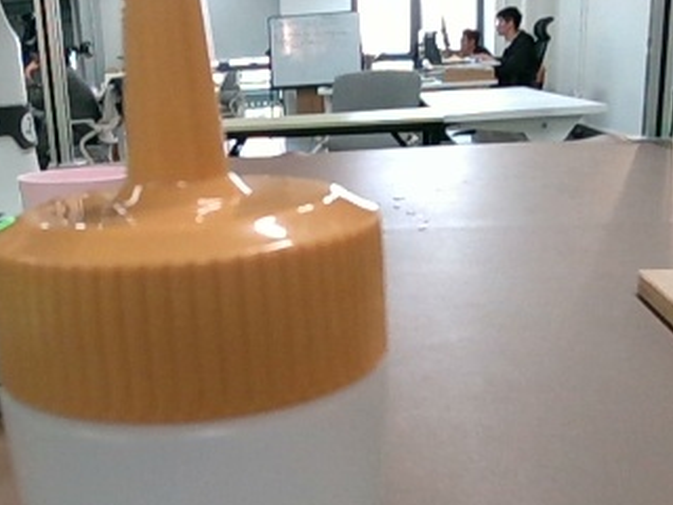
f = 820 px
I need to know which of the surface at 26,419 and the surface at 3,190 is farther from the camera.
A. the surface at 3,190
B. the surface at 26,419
A. the surface at 3,190

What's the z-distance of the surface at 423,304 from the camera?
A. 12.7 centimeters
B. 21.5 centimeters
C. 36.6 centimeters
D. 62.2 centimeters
D. 62.2 centimeters

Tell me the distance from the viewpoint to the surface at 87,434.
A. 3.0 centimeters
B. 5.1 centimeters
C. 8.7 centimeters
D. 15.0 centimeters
C. 8.7 centimeters

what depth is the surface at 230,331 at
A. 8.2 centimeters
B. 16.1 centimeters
A. 8.2 centimeters

